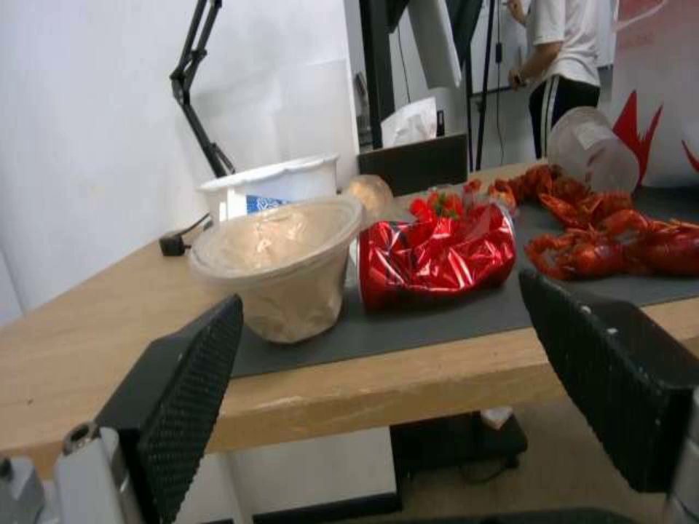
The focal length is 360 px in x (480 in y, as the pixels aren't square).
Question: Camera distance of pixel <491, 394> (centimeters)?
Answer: Around 21.7 cm.

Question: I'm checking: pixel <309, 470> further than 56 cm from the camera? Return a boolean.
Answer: true

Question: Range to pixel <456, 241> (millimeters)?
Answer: Looks like 308 mm.

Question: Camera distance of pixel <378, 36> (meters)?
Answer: Roughly 0.892 m from the viewpoint.

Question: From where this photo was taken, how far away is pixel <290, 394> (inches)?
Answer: I'd say 9.1 in.

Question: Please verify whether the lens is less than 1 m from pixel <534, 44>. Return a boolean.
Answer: false

